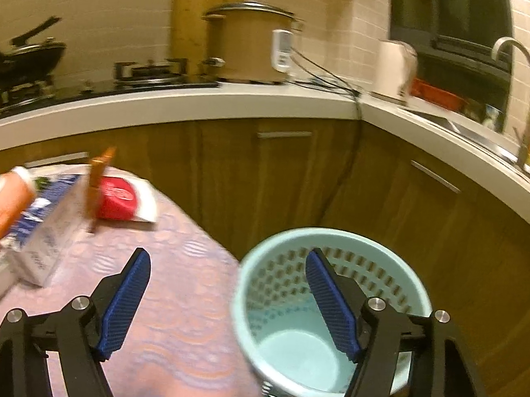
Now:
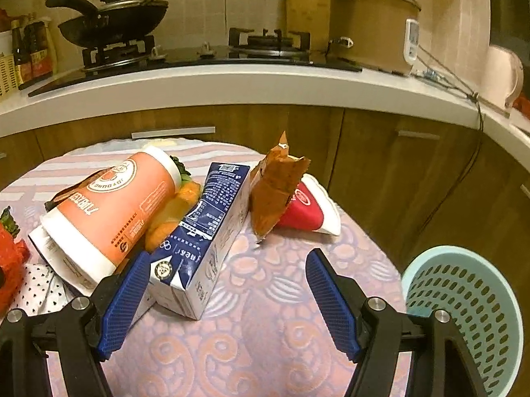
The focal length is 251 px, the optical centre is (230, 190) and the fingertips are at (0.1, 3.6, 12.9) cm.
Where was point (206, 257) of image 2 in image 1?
[38, 234]
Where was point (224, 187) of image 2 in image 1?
[57, 188]
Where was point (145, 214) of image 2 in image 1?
[10, 210]
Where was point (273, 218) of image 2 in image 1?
[93, 211]
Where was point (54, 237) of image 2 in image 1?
out of view
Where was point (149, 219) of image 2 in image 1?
[12, 214]
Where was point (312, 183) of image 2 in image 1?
[143, 184]
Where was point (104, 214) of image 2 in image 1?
out of view
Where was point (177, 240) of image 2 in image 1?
[18, 222]
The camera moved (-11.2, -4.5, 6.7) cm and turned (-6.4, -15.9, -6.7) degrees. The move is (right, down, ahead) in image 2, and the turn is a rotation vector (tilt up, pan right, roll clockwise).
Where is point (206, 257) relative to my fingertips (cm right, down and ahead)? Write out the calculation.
Same point in image 1: (38, 234)
Lens distortion: too large to triangulate
Estimated depth ≈ 16.1 cm
Right of the camera = (x - centre x) × depth / focal length = (206 - 230) × 16.1 / 251 = -1.5 cm
Down from the camera = (y - centre y) × depth / focal length = (257 - 190) × 16.1 / 251 = 4.3 cm
From the fingertips = (right, down, depth) - fingertips = (-1.5, 4.3, 16.1) - (0.1, 3.6, 12.9) = (-1.6, 0.7, 3.2) cm
If I closed now, would that point be between the fingertips? no
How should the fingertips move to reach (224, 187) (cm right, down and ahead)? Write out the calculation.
Same point in image 1: (57, 188)
Lens distortion: too large to triangulate
Estimated depth ≈ 20.1 cm
Right of the camera = (x - centre x) × depth / focal length = (224 - 230) × 20.1 / 251 = -0.5 cm
Down from the camera = (y - centre y) × depth / focal length = (187 - 190) × 20.1 / 251 = -0.2 cm
From the fingertips = (right, down, depth) - fingertips = (-0.5, -0.2, 20.1) - (0.1, 3.6, 12.9) = (-0.6, -3.8, 7.2) cm
If I closed now, would that point be between the fingertips? no
